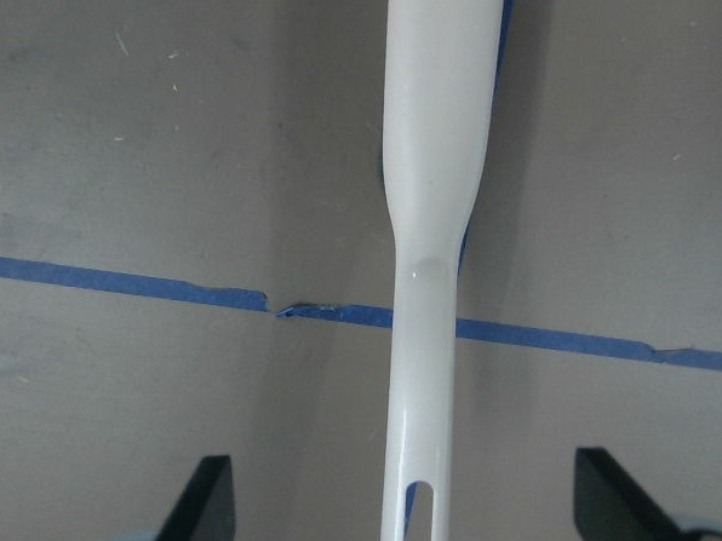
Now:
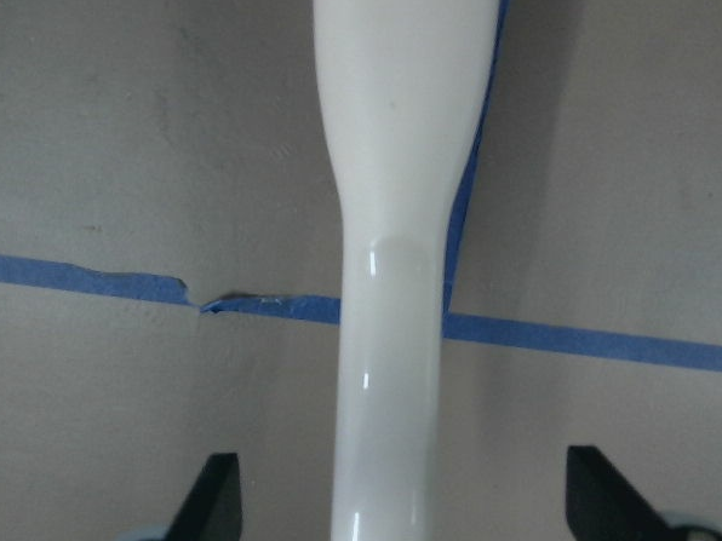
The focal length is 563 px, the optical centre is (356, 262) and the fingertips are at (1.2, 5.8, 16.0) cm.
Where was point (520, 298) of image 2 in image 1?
[501, 306]
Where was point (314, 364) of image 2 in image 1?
[355, 356]
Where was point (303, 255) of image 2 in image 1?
[351, 276]
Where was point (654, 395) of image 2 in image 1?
[596, 378]
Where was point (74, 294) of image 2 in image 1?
[185, 303]
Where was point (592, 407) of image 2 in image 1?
[553, 388]
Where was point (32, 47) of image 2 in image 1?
[176, 134]
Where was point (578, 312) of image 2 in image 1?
[541, 317]
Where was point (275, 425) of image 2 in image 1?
[324, 404]
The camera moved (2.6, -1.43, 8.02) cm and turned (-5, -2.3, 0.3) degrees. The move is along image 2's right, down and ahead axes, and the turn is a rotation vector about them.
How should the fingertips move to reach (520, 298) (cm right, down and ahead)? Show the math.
Same point in image 1: (501, 306)
Lens distortion: small
Corrected for the turn = (501, 306) rotated by (5, 2.3, -0.3) degrees = (525, 256)
Shift in y = 256 - 298 = -42 px
Pixels from centre = 256 - 262 = -6 px
Depth = (focal length · move down - pixels from centre · move ahead) / shift = (563 · (-1.43) - (-6) · 8.02) / (-42) = (-805.09 - (-48.12)) / (-42) = -756.97 / (-42) = 18.0 cm
Right of the camera = (x - centre x) · depth / focal length = (520 - 356) · 18.0 / 563 = 5.2 cm
Down from the camera = (y - centre y) · depth / focal length = (298 - 262) · 18.0 / 563 = 1.2 cm
Offset = (right, down, depth) - fingertips = (5.2, 1.2, 18.0) - (1.2, 5.8, 16.0) = (4.0, -4.6, 2.0) cm
If I closed now, would that point be between the fingertips? no
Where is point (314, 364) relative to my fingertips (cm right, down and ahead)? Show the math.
Same point in image 1: (355, 356)
Lens distortion: small
Corrected for the turn = (355, 356) rotated by (5, 2.3, -0.3) degrees = (378, 306)
Shift in x = 378 - 314 = 64 px
Pixels from centre = 378 - 356 = 22 px
Depth = (focal length · move right - pixels from centre · move ahead) / shift = (563 · 2.6 - 22 · 8.02) / 64 = (1463.8 - 176.44) / 64 = 1287.36 / 64 = 20.1 cm
Right of the camera = (x - centre x) · depth / focal length = (314 - 356) · 20.1 / 563 = -1.5 cm
Down from the camera = (y - centre y) · depth / focal length = (364 - 262) · 20.1 / 563 = 3.6 cm
Offset = (right, down, depth) - fingertips = (-1.5, 3.6, 20.1) - (1.2, 5.8, 16.0) = (-2.7, -2.2, 4.1) cm
If I closed now, would that point be between the fingertips? no
